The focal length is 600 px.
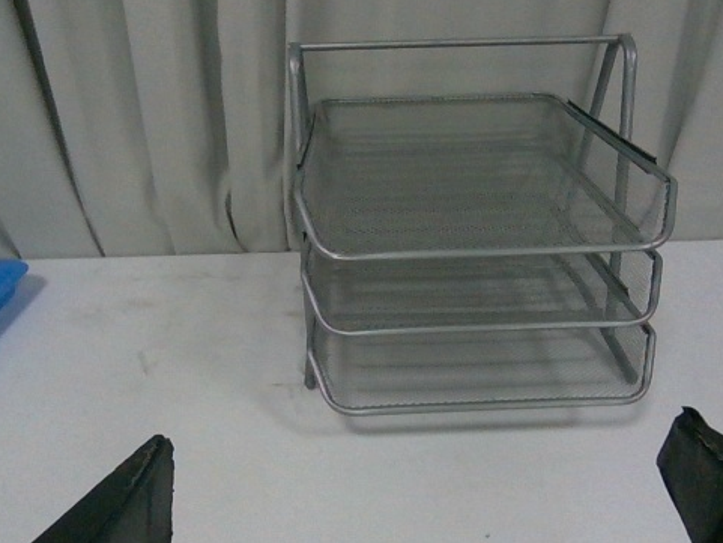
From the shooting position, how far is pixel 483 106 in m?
0.674

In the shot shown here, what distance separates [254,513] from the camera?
1.321 ft

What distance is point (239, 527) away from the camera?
0.393m

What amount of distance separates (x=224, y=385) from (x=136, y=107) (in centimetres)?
32.6

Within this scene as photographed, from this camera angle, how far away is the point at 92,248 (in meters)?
0.723

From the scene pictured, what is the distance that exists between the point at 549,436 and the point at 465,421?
66 mm

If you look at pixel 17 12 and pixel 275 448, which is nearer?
pixel 275 448

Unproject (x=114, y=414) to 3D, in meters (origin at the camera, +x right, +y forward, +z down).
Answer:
(-0.207, 0.491, 0.120)

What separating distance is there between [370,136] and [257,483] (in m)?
0.410

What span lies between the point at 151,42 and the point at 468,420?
0.466 m

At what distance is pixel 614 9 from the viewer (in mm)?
616

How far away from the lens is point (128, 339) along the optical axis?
58.4 centimetres

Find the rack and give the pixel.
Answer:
(480,236)

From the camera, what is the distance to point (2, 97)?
61.5cm

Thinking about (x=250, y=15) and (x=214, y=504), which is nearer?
(x=214, y=504)

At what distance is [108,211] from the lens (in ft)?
2.272

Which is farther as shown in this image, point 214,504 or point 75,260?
point 75,260

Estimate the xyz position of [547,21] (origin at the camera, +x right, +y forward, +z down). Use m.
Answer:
(0.191, 0.632, -0.256)
